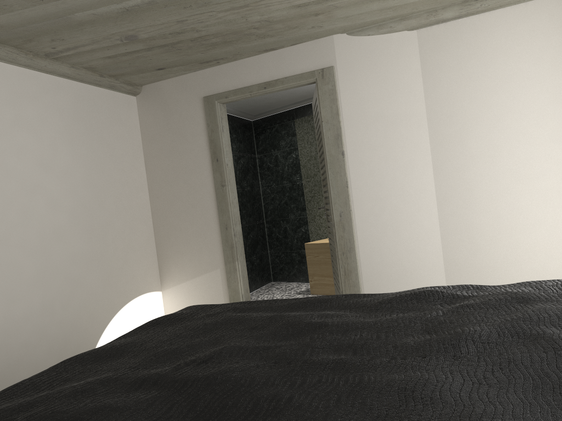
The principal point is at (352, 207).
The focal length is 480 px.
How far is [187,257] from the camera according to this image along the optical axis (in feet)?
16.9

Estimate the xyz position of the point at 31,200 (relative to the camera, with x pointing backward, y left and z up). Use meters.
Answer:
(-3.86, 2.59, 0.05)

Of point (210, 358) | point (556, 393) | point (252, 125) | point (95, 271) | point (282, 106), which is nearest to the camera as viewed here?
point (556, 393)

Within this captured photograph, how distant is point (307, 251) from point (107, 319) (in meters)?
2.83

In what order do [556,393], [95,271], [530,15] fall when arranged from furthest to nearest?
1. [95,271]
2. [530,15]
3. [556,393]

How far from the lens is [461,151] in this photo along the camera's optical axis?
161 inches

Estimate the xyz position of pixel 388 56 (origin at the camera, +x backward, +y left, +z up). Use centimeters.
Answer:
(-422, -32, 132)

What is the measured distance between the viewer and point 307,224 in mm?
7621

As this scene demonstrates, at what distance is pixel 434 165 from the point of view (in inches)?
165

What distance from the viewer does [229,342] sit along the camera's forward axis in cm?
198

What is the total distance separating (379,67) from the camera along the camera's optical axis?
167 inches

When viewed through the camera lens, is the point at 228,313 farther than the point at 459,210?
No

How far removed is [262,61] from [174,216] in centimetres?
193

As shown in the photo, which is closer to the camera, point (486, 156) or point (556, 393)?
point (556, 393)

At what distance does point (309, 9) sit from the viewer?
368 cm

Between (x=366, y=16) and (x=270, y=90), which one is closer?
(x=366, y=16)

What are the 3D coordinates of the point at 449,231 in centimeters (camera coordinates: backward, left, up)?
(-417, -84, -21)

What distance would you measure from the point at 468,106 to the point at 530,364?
297cm

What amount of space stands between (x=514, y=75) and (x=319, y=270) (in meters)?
3.82

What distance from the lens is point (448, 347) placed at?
1608 mm

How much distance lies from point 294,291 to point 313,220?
1143mm

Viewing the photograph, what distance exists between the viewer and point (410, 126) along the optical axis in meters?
4.22

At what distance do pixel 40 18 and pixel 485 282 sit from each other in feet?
12.7
